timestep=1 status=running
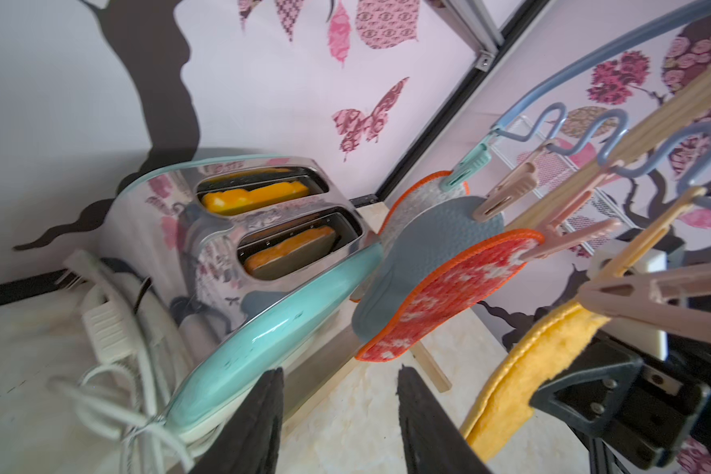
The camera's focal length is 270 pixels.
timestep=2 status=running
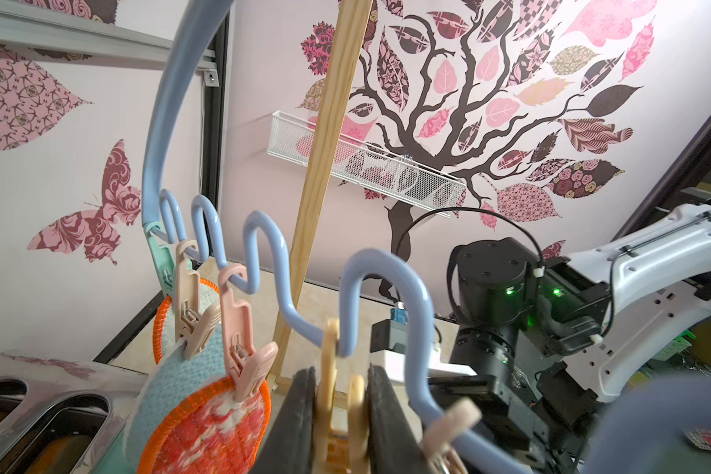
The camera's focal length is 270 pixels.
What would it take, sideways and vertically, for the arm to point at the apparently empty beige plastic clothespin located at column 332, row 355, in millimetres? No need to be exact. left 1 millimetre / up 21 millimetres
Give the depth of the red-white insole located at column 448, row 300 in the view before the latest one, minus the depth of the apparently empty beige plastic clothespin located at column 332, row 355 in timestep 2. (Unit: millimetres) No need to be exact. 155 millimetres
